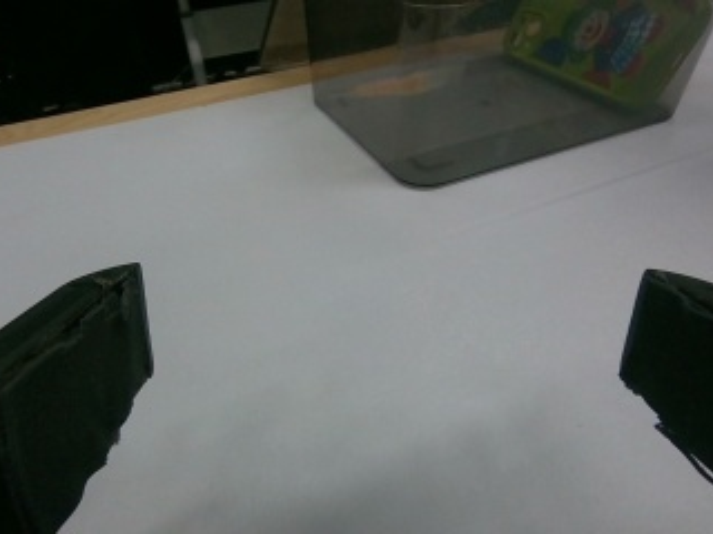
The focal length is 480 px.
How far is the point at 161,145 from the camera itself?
33.3cm

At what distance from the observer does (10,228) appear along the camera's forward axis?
263 mm

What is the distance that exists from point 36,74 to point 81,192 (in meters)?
1.66

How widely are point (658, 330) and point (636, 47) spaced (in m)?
0.27

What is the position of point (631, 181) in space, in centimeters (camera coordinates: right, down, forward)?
(16.1, -5.0, 28.7)

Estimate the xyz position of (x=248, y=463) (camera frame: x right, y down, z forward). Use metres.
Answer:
(-0.036, 0.066, 0.161)

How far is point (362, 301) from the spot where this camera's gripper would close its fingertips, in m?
0.10

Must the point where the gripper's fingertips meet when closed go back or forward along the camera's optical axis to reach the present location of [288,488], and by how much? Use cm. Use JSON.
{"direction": "forward", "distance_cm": 4.2}

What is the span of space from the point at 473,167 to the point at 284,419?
0.19 meters

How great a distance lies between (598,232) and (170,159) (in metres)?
0.26

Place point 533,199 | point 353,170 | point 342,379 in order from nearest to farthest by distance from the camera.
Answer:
point 342,379, point 533,199, point 353,170

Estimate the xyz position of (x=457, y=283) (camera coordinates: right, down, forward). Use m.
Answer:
(0.047, 0.008, 0.225)

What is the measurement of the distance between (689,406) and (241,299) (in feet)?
0.58

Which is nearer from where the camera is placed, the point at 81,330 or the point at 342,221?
the point at 81,330

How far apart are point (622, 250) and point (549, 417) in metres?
0.11

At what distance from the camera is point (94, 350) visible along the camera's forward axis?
6.9 cm

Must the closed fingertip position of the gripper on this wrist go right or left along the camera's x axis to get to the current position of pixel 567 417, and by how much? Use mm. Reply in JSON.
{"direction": "right", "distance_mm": 68}

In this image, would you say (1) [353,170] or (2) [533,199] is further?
(1) [353,170]

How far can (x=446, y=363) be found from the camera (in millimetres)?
191

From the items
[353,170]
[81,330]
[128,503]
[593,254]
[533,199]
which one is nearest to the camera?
[81,330]

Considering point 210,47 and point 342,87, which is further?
point 210,47

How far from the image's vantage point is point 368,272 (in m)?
0.23

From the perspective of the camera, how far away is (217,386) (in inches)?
7.25

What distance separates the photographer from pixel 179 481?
15.6 cm

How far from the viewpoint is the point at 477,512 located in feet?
0.49

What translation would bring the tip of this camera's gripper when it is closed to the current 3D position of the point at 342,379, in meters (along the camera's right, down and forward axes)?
(-0.012, 0.037, 0.073)

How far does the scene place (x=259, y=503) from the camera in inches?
5.94
